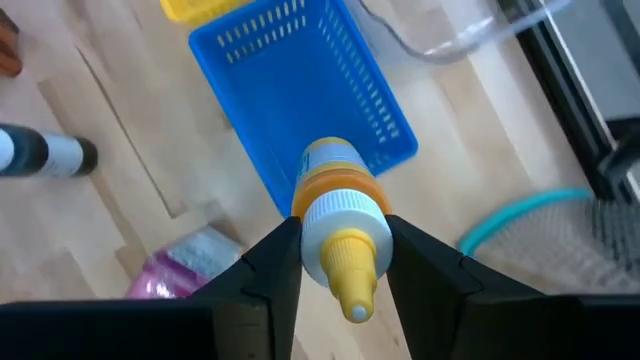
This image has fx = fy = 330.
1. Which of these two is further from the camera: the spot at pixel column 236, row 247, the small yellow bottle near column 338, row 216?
the spot at pixel column 236, row 247
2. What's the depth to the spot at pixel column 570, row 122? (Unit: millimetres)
around 304mm
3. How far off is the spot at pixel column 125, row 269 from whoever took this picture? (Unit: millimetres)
around 277mm
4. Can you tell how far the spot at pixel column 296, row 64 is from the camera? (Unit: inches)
around 11.4in
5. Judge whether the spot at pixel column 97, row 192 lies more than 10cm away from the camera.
yes
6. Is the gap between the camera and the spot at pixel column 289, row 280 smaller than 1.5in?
no
